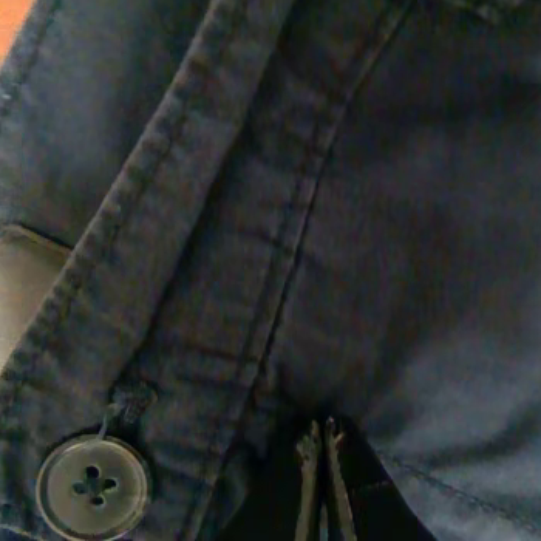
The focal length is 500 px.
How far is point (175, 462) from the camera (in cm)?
9.9
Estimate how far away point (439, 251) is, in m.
0.106
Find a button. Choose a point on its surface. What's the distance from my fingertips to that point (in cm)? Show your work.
Where the fingertips would meet: at (316, 441), depth ≈ 9.5 cm
Button: at (93, 479), depth ≈ 9.7 cm
Ahead = object depth - fingertip depth = 9.7 - 9.5 = 0.2 cm
Right of the fingertips ≈ -4.3 cm
Down from the fingertips ≈ 0.8 cm
Straight-line distance = √(ahead² + right² + down²) = √(0.2² + (-4.3)² + 0.8²) = 4.4 cm
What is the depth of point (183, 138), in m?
0.094
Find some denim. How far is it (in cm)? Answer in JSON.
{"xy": [427, 203], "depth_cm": 10.6}
